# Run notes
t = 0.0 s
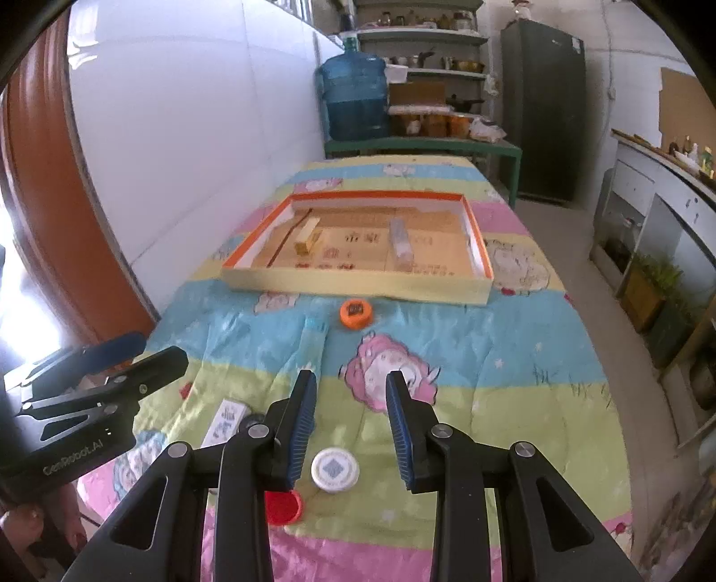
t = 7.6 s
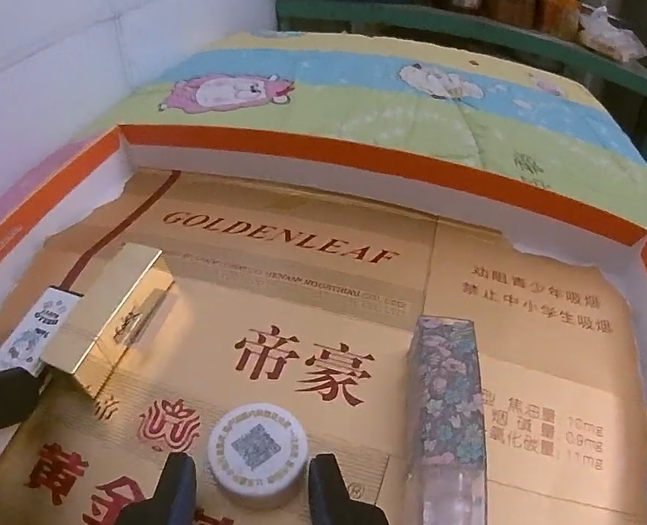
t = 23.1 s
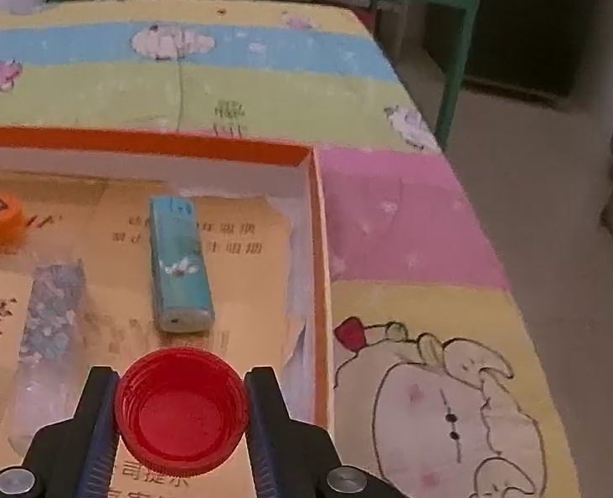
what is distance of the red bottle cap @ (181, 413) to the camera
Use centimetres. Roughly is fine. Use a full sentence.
The range from the camera to the red bottle cap @ (181, 413) is 11 cm.
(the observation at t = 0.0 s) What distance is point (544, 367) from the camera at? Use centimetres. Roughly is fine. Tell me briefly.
Point (544, 367) appears at a camera distance of 20 cm.
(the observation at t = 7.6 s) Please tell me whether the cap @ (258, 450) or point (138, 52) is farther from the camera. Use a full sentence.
Ranking the cap @ (258, 450) and point (138, 52) by depth, the farther comes out as point (138, 52).
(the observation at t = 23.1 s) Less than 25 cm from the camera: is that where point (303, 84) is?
no
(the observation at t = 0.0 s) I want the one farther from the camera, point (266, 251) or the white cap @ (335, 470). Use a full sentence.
Checking point (266, 251) against the white cap @ (335, 470), the farther from the camera turns out to be point (266, 251).
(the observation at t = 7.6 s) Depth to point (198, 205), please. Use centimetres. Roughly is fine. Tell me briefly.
Point (198, 205) sits 23 cm from the camera.
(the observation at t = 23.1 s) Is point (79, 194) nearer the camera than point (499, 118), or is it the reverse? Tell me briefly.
Depth-wise, of point (79, 194) and point (499, 118), the nearer is point (79, 194).
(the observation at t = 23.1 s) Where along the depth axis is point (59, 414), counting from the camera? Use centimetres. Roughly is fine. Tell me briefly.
The distance from the camera to point (59, 414) is 15 cm.
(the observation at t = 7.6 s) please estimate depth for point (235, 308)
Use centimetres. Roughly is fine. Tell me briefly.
The picture puts point (235, 308) at a depth of 17 cm.
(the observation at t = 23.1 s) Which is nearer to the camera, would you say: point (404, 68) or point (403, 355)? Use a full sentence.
Of point (404, 68) and point (403, 355), the one in front from the camera's view is point (403, 355).
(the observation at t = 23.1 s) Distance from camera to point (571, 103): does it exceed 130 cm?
yes
